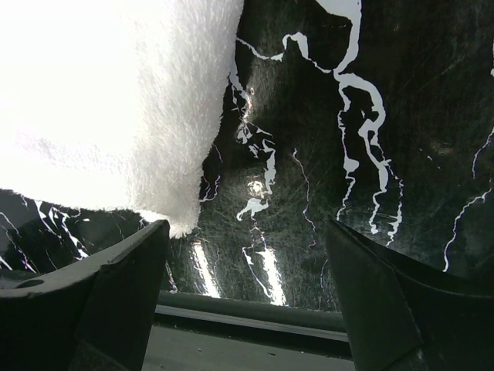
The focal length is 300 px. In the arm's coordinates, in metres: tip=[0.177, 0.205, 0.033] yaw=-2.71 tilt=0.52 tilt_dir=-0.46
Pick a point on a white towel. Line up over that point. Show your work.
White towel: pixel (155, 77)
Spot straight below the gripper: (261, 204)
Offset right in the picture ≈ -0.039 m
Offset up in the picture ≈ 0.070 m
Picture right, in the arm's axes = (cos(yaw), sin(yaw)) = (cos(-2.71), sin(-2.71)) = (-0.908, -0.418)
Picture up, in the arm's axes = (-sin(yaw), cos(yaw)) = (0.418, -0.908)
Move = offset right × picture right + offset up × picture up = -0.039 × (-0.908, -0.418) + 0.070 × (0.418, -0.908) = (0.065, -0.047) m
New position = tip + move = (0.177, 0.205) + (0.065, -0.047) = (0.242, 0.158) m
Distance to move = √(0.065² + (-0.047)²) = 0.080 m
Lined up to begin with (within 0.02 m)? 0.080 ≥ 0.02, so no
